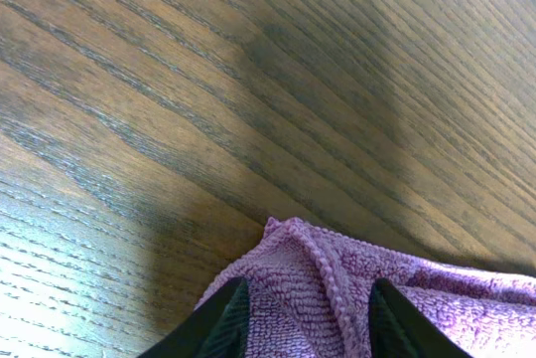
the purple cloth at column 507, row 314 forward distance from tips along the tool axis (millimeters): 32
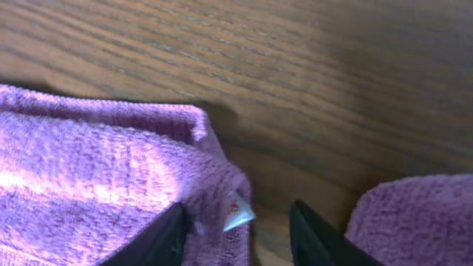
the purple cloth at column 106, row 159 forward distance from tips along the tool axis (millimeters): 16
